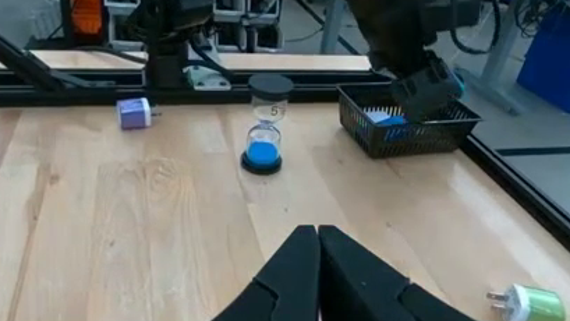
Seen from the camera, pixel (559, 136) lies at a depth of 2.66 m.
Seen from the camera, pixel (14, 11) lies at a depth of 2.90 m.
Seen from the camera, pixel (152, 77) lies at a depth of 0.58 m.
Seen from the camera, pixel (304, 27) lies at a depth of 3.49 m.
Seen from the camera, pixel (32, 6) lies at a depth of 2.49 m.
